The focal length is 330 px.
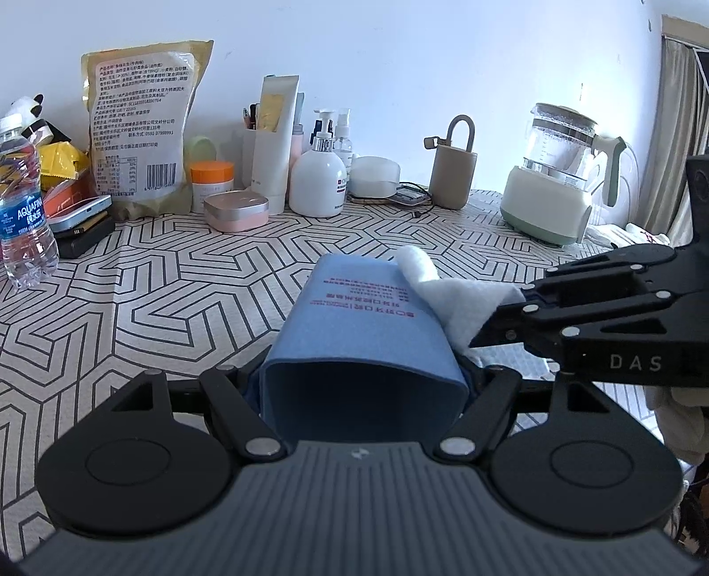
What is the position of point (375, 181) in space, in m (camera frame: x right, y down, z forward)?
(0.026, -0.144, 0.495)

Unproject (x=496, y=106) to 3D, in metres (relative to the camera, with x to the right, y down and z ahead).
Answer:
(0.355, -0.437, 0.721)

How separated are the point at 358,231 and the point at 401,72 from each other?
393 mm

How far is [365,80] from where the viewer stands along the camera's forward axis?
54.4 cm

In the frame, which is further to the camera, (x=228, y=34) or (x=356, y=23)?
(x=356, y=23)

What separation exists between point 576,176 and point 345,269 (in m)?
0.498

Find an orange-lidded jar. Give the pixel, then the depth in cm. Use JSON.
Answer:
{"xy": [212, 180], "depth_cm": 37.7}

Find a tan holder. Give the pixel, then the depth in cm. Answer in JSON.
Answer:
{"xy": [454, 177], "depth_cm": 54.6}

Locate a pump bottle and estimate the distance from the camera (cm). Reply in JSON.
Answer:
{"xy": [317, 182], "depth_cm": 40.8}

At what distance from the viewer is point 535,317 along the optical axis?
121 mm

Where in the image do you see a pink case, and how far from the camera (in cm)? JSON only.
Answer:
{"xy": [237, 217], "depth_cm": 34.7}

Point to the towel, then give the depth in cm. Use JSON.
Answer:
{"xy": [448, 293], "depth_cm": 14.3}

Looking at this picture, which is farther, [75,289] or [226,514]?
[75,289]

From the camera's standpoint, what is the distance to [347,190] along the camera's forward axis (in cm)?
51.7

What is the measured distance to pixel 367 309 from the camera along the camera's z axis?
5.09 inches

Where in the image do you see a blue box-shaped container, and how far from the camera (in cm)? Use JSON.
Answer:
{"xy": [361, 319], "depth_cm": 12.2}

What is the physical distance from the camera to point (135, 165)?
313 mm

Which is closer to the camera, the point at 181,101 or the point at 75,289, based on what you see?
the point at 75,289

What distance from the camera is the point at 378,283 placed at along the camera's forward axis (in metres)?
0.152

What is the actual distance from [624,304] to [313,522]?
130mm

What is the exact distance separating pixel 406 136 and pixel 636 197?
193.3cm

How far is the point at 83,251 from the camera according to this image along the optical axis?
256mm

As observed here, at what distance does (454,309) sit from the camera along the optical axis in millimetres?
141
